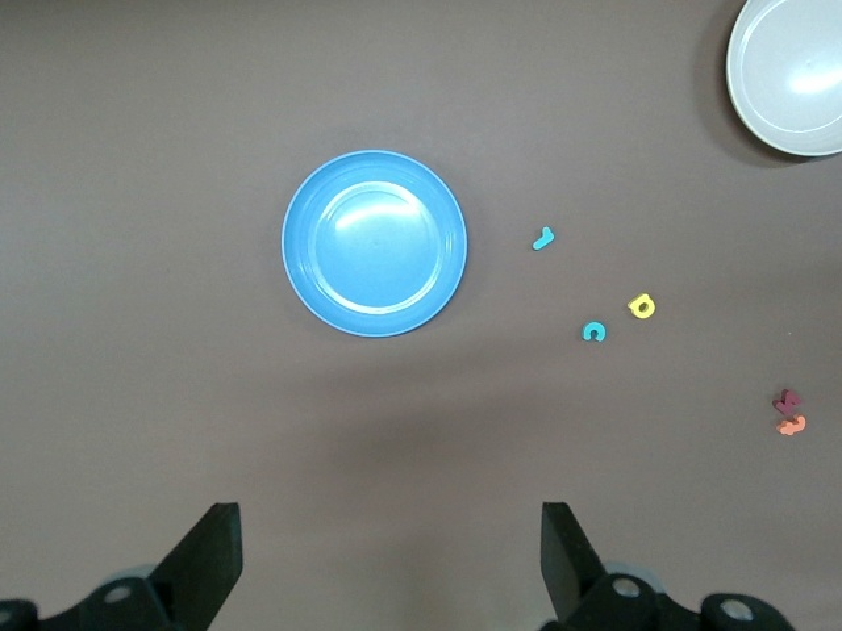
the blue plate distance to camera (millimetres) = 561
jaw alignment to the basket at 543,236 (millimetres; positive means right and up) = Not in this picture
